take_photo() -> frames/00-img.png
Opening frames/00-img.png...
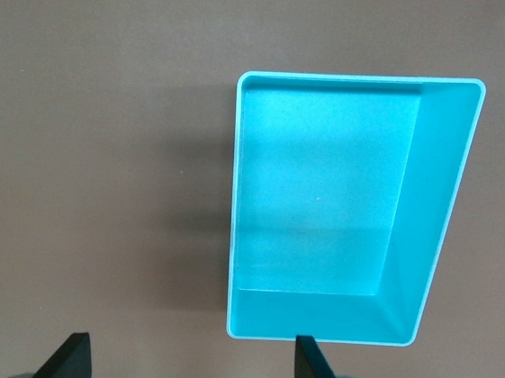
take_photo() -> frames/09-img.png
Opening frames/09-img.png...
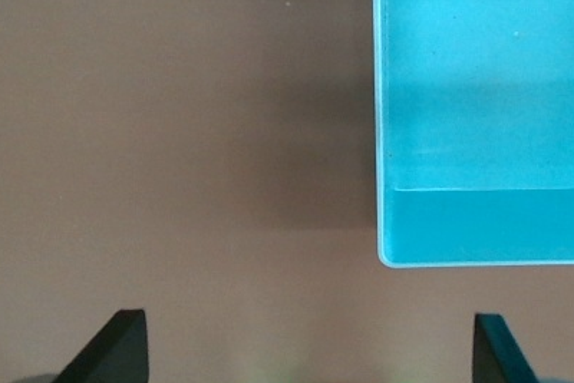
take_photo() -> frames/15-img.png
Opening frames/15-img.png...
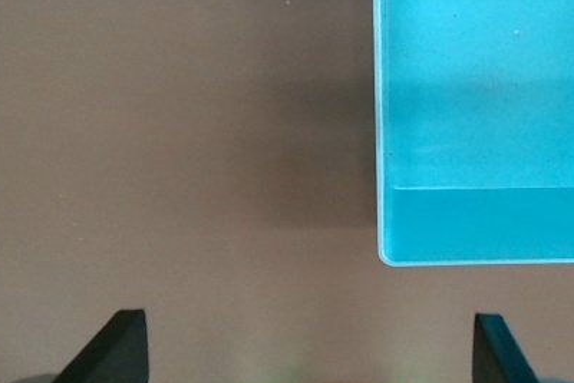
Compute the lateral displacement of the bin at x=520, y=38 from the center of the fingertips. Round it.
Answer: 15 cm right, approximately.
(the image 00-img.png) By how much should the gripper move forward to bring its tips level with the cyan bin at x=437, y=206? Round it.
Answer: The cyan bin at x=437, y=206 is 23 cm ahead.
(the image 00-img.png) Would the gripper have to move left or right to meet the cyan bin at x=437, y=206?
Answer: Easy: right.
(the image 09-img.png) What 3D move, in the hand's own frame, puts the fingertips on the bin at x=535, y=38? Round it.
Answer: It needs 17 cm right, 10 cm up and 31 cm forward.
